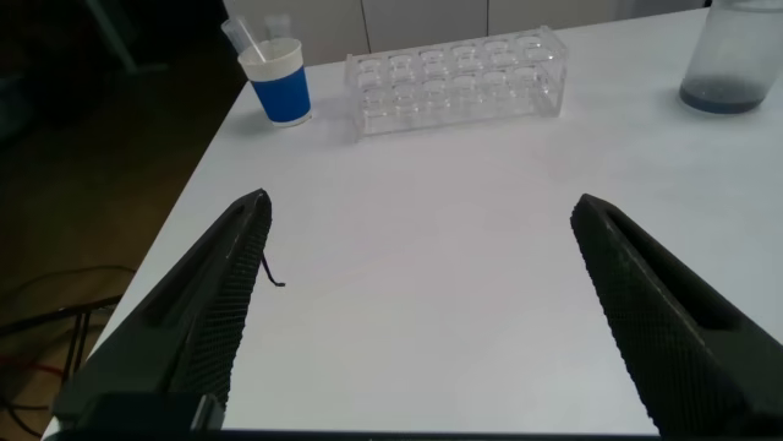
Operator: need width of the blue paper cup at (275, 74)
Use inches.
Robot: Approximately 2.5 inches
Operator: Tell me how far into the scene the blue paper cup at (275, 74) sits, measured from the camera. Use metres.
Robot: Approximately 0.466 metres
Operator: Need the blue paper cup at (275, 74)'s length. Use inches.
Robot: Approximately 4.0 inches
